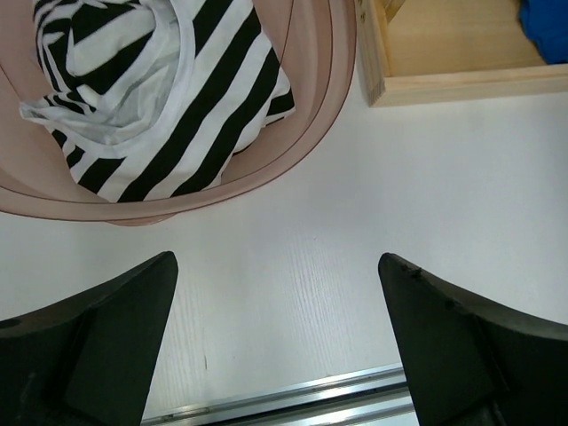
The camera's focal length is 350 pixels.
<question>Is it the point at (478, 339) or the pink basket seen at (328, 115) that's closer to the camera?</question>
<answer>the point at (478, 339)</answer>
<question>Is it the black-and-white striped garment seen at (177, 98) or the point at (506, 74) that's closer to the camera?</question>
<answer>the black-and-white striped garment seen at (177, 98)</answer>
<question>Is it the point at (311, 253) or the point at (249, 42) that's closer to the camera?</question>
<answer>the point at (249, 42)</answer>
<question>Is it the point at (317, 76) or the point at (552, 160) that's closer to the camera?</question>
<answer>the point at (317, 76)</answer>
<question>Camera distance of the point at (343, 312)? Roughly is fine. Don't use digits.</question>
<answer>forty-one centimetres</answer>
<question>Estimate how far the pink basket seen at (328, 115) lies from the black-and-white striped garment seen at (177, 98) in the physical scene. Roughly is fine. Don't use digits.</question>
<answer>fourteen centimetres</answer>
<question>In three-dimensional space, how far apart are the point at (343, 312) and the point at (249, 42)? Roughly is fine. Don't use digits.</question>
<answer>thirty-one centimetres</answer>
